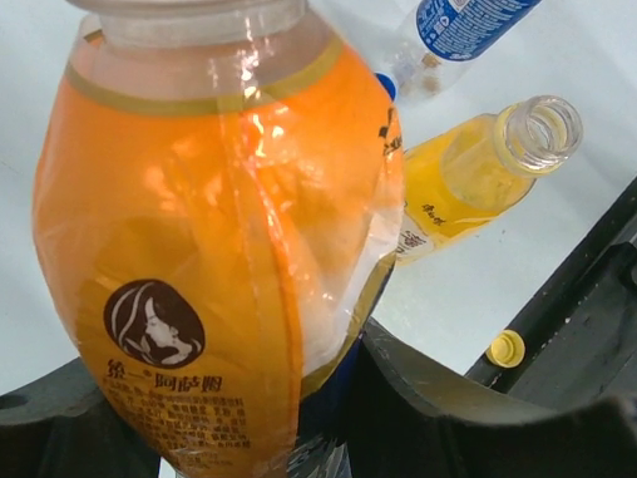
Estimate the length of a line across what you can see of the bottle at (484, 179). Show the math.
Physical size ≈ 4.5 cm
Endpoints: (458, 127), (501, 213)
Size in pixels = √((501 - 458)² + (213 - 127)²) = 96 px
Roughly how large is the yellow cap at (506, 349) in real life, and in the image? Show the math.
Physical size ≈ 2.8 cm
Endpoints: (495, 338), (519, 362)
Size in pixels = √((519 - 495)² + (362 - 338)²) = 34 px
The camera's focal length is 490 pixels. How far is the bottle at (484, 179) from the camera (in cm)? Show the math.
Distance from the camera = focal length × physical size / size in pixels = 490 × 4.5 / 96 = 23.0 cm
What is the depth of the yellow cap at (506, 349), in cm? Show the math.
Distance from the camera = focal length × physical size / size in pixels = 490 × 2.8 / 34 = 40.4 cm
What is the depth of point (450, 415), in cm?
6.2
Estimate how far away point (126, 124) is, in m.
0.069
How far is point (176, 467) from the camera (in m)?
0.092
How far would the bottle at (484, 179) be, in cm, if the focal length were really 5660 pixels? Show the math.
Distance from the camera = focal length × physical size / size in pixels = 5660 × 4.5 / 96 = 265.3 cm
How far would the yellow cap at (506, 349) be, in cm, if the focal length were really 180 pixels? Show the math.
Distance from the camera = focal length × physical size / size in pixels = 180 × 2.8 / 34 = 14.8 cm
